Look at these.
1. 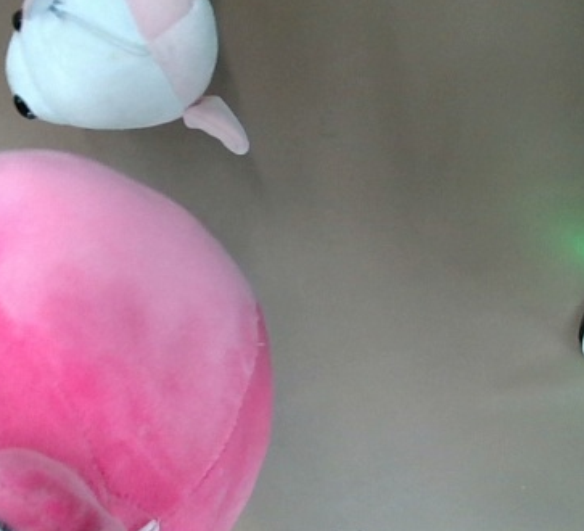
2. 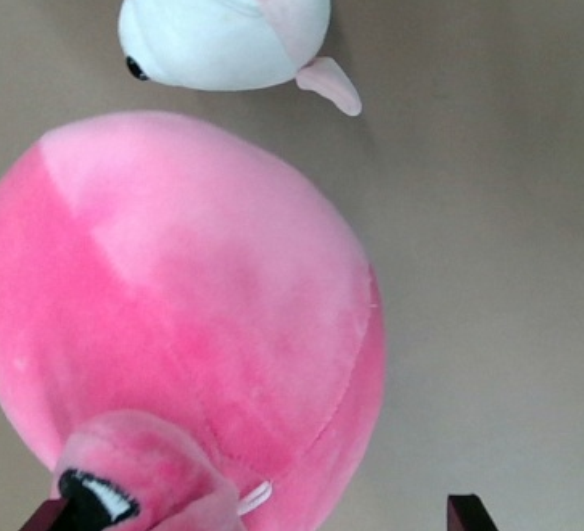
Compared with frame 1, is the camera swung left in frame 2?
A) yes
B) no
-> A
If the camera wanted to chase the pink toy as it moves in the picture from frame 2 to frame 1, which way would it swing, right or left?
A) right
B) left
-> B
